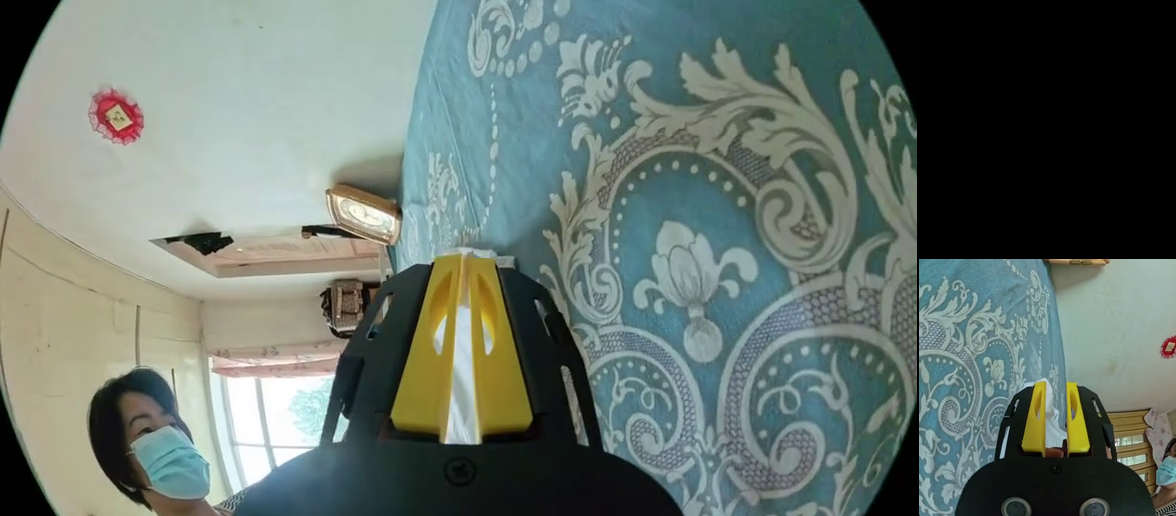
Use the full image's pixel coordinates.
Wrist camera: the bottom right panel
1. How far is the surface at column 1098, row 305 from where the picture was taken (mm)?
Maybe 539 mm.
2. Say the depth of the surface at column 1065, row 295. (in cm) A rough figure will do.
The surface at column 1065, row 295 sits about 53 cm away.
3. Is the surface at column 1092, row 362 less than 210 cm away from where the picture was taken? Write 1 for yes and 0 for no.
1
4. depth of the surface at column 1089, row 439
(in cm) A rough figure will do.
Around 6 cm.
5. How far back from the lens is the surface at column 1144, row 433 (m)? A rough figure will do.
1.38 m.
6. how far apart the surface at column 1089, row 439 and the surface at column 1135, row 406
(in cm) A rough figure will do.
Looks like 224 cm.
